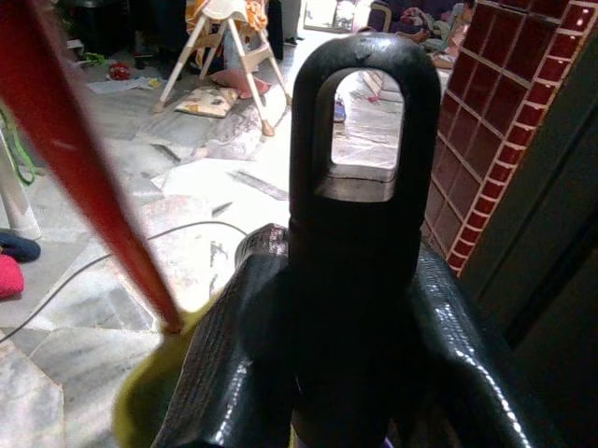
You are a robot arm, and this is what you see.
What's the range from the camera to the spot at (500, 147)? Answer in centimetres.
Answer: 36.1 cm.
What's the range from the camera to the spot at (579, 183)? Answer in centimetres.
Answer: 34.4 cm.
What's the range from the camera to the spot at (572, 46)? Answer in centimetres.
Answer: 29.4 cm.
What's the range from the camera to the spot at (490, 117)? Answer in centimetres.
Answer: 38.2 cm.
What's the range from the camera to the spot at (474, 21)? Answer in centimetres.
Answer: 41.8 cm.
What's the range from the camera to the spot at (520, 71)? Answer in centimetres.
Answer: 33.7 cm.
